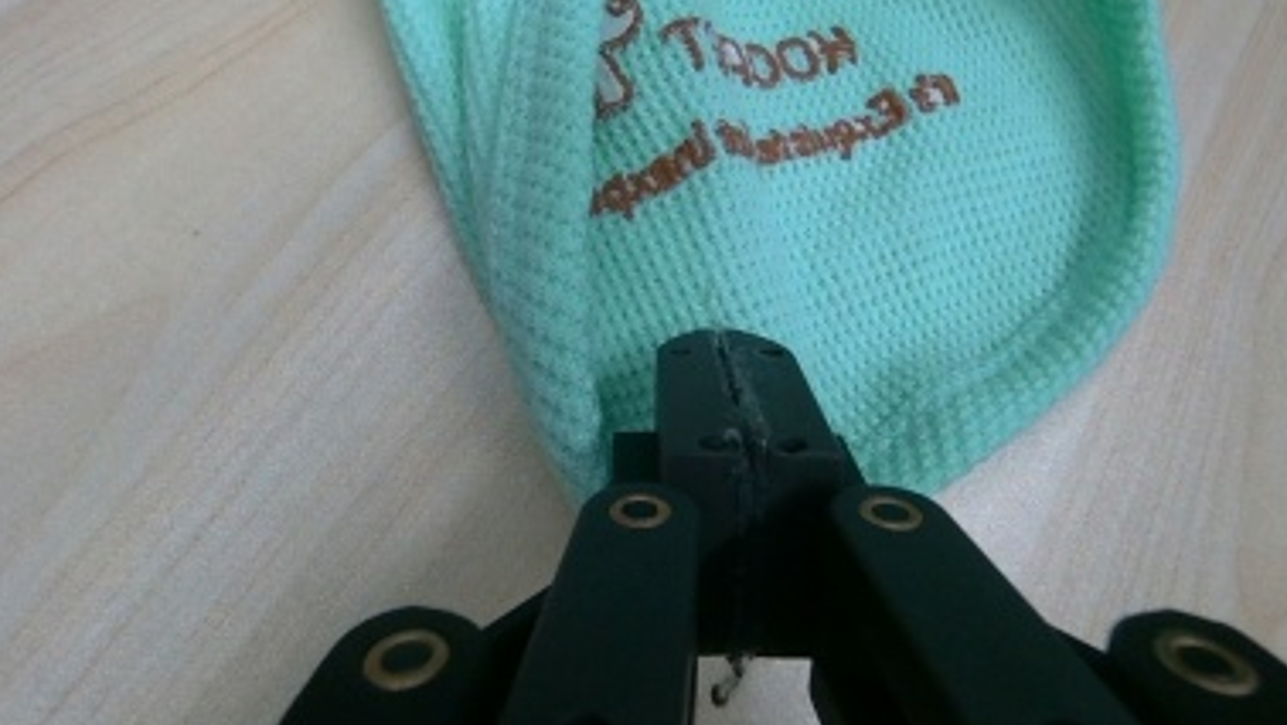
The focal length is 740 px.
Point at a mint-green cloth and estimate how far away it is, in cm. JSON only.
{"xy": [815, 144], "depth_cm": 11.1}
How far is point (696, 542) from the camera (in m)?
0.065
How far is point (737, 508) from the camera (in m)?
0.075
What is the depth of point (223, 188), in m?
0.114
